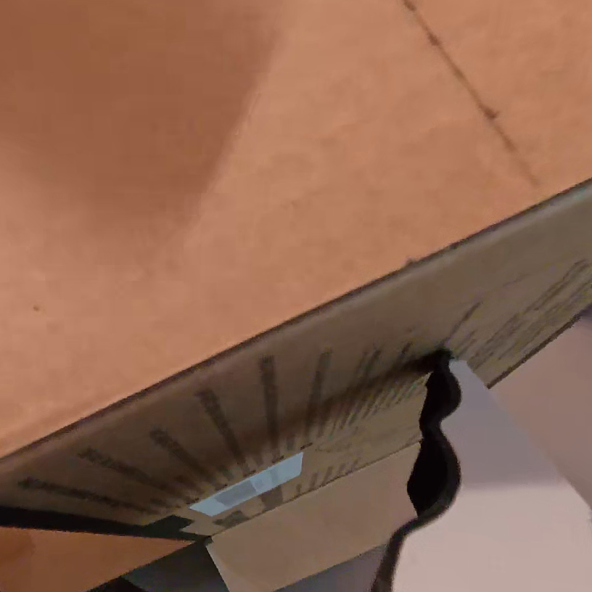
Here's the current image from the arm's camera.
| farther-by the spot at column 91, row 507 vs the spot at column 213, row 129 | 0.8 in. |
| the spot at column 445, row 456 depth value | 3.9 in. |
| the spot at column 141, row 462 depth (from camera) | 3.6 in. |
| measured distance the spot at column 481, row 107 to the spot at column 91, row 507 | 3.6 in. |
